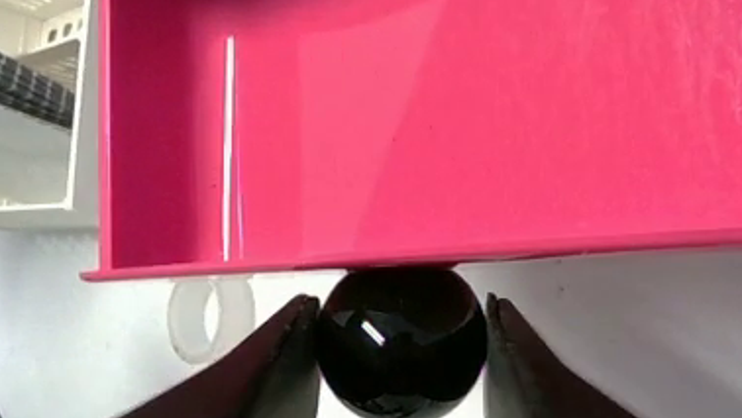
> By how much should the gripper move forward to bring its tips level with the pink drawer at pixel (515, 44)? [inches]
around 1.7 inches
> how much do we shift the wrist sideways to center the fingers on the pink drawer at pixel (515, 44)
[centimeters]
right 2.1 centimeters
